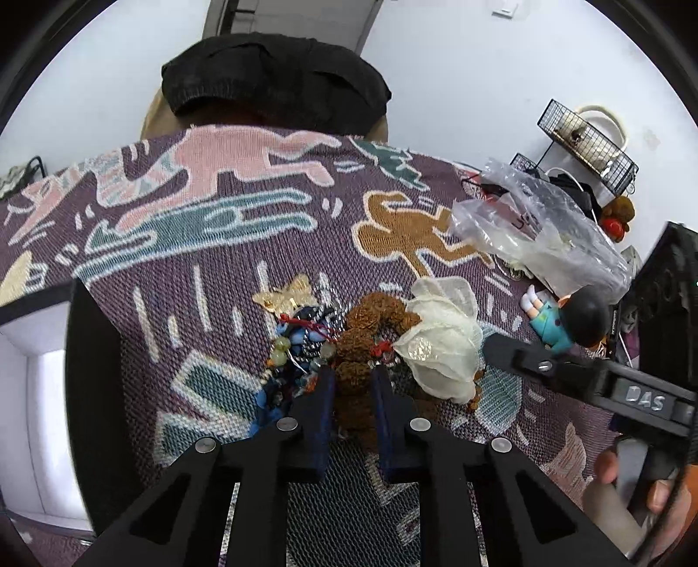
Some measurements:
Question: how far away is the point at x=163, y=184 from the camera in this shot
Answer in a sentence.
Answer: By my estimate, the point at x=163, y=184 is 206mm from the camera.

Question: I want the one farther from the camera, the point at x=530, y=171 or the point at x=140, y=165. Answer in a sentence.
Answer: Of the point at x=530, y=171 and the point at x=140, y=165, the one farther from the camera is the point at x=530, y=171.

Question: Let me know whether the point at x=254, y=360 is farther from the camera than 73mm. Reply YES or NO.
Answer: YES

Question: please estimate depth for the point at x=576, y=303
Answer in a sentence.
Answer: The point at x=576, y=303 sits 193mm from the camera.

Question: Could you estimate how far the point at x=453, y=182 is from the camera? Answer in a sentence.
Answer: The picture puts the point at x=453, y=182 at a depth of 385mm.

